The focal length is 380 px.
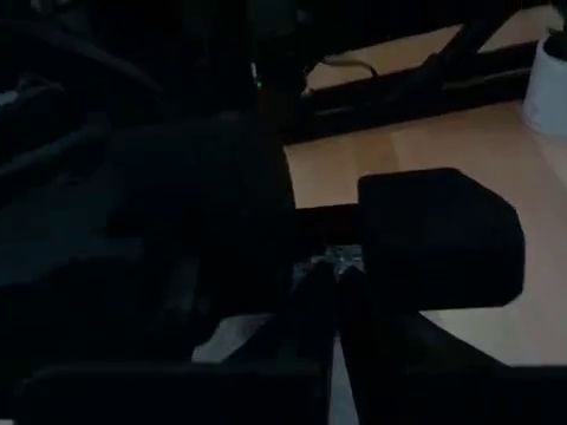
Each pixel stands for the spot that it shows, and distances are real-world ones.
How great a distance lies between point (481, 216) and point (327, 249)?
0.149 feet

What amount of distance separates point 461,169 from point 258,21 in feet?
0.75

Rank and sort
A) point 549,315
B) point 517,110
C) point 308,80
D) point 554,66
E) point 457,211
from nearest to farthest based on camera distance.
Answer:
point 457,211
point 549,315
point 554,66
point 517,110
point 308,80

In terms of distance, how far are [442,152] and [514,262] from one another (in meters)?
0.32

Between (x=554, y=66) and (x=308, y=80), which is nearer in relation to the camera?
(x=554, y=66)

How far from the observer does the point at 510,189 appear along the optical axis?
0.32 m

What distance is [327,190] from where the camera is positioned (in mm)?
378

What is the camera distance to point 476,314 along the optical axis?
0.27m

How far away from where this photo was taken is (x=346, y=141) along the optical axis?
1.370 ft

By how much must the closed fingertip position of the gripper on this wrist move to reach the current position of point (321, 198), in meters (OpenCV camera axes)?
(0.023, -0.033, 0.264)

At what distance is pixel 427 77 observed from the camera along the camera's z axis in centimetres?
39.5

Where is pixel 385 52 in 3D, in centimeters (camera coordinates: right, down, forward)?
(12.8, -20.1, 47.4)

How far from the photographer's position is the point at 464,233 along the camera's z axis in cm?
8.0

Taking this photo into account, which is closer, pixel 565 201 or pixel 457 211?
pixel 457 211

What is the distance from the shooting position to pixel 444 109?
408 mm

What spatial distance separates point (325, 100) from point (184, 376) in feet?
1.40

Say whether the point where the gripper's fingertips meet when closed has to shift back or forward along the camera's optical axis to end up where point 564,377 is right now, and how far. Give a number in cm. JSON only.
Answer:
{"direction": "back", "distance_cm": 7.6}

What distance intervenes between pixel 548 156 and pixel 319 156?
21.6 centimetres

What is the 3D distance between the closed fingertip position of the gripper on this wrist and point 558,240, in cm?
26.3

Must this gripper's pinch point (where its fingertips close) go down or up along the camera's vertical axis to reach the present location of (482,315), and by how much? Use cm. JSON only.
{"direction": "down", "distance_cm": 5.3}

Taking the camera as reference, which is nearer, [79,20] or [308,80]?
[79,20]

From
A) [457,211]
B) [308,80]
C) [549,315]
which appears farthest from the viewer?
[308,80]

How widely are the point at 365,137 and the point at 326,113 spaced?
0.05m

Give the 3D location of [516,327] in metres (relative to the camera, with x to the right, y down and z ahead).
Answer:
(0.160, 0.079, 0.253)

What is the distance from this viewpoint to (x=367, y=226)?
3.46 inches

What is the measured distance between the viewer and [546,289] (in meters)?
0.26

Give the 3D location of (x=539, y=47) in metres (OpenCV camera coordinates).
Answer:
(0.220, -0.142, 0.318)
